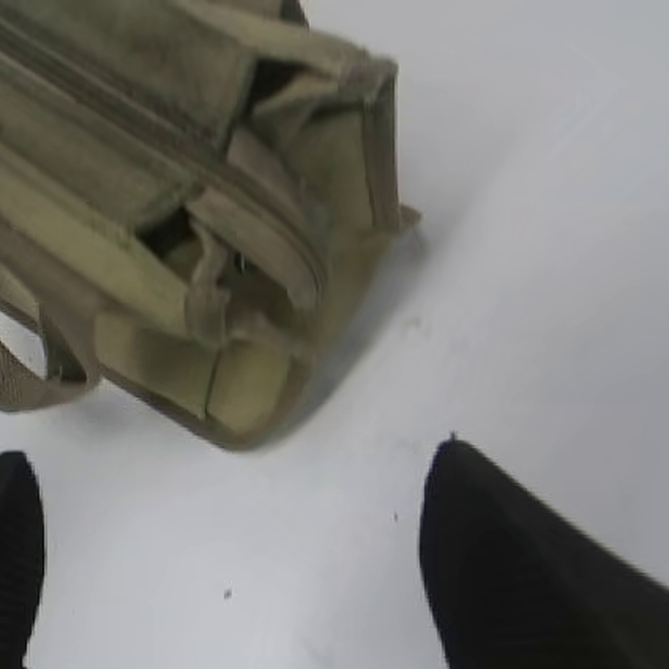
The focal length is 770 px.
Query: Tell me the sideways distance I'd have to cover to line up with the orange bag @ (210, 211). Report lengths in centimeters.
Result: not in frame
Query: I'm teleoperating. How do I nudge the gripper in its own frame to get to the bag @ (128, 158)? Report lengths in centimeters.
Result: left 3.2 cm, up 2.4 cm, forward 16.6 cm
